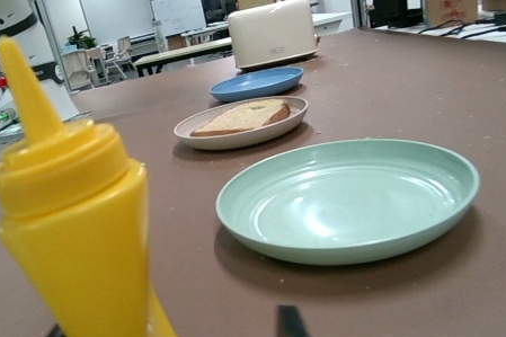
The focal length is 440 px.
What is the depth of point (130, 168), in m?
0.098
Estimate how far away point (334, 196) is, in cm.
37.5
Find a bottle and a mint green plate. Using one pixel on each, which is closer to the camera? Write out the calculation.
Bottle: pixel (71, 193), depth ≈ 8.6 cm
Mint green plate: pixel (356, 201), depth ≈ 35.8 cm
Comparison: 8.6 < 35.8
Closer: bottle
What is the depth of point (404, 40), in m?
1.173
